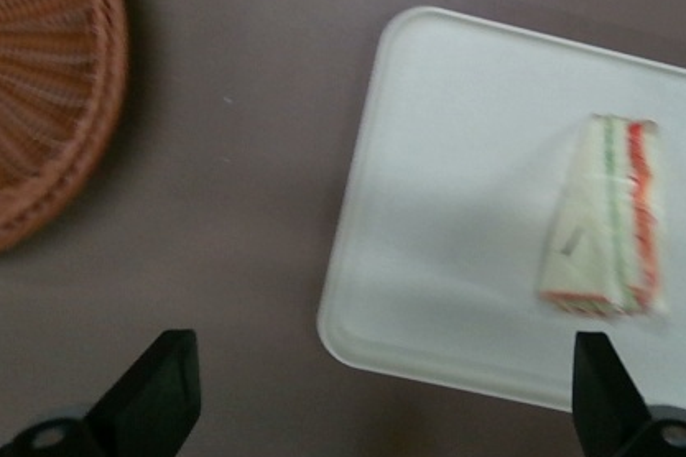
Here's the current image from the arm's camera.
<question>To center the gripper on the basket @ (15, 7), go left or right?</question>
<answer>left</answer>
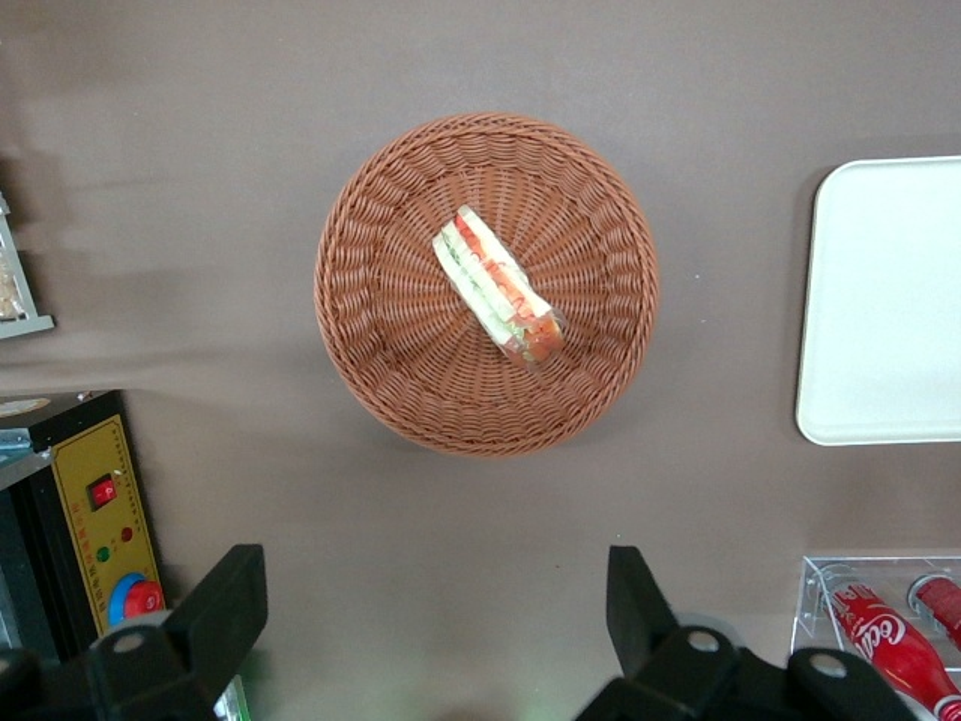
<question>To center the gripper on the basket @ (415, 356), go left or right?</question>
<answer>left</answer>
